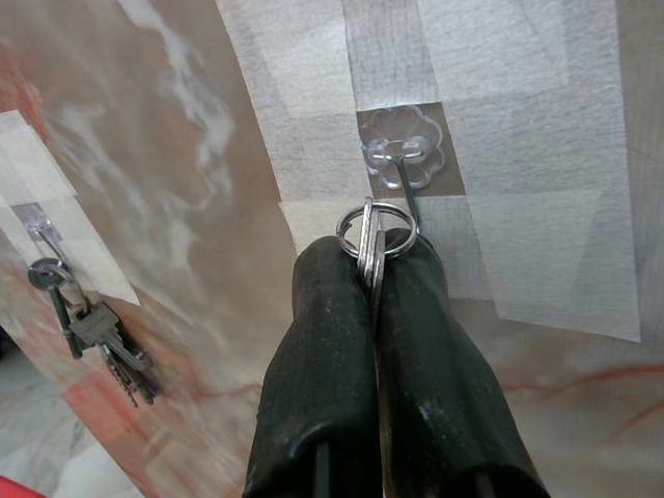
**Depth of the spot at pixel (524,349) from the viewer? Report lengths in cm. Number only.**
12.5

**I'd like the distance from the camera to the spot at pixel (163,94). Report lengths in cm. Number only.**
13.6

**depth of the spot at pixel (121,380)
Report lengths in cm. Number only.**
27.2

**Need the closer of the spot at pixel (43,83) and the spot at pixel (340,44) to the camera.**
spot at pixel (340,44)

**Find the distance between the spot at pixel (268,173) and the camera. Report lengths in cm. Number only.**
13.4

